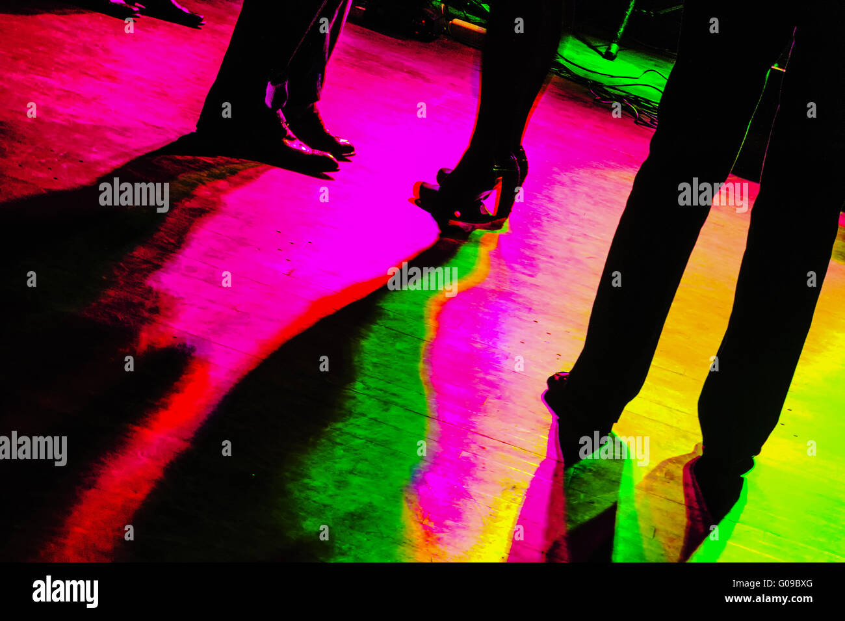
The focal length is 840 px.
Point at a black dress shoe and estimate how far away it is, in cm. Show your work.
Pixel: (264, 144)
Edges: (197, 125), (338, 166)
Apparent size = sqrt((338 - 197)^2 + (166 - 125)^2) = 147 px
Actual size ≈ 28.6 cm
Depth = focal length * actual size / apparent size = 840 * 28.6 / 147 = 163.4 cm
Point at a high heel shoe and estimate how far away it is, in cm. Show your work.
Pixel: (474, 198)
Edges: (427, 211), (518, 186)
Apparent size = sqrt((518 - 427)^2 + (211 - 186)^2) = 94 px
Actual size ≈ 17.9 cm
Depth = focal length * actual size / apparent size = 840 * 17.9 / 94 = 160.0 cm
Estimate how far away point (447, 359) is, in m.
1.181
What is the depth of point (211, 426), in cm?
96.3
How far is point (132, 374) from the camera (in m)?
0.998
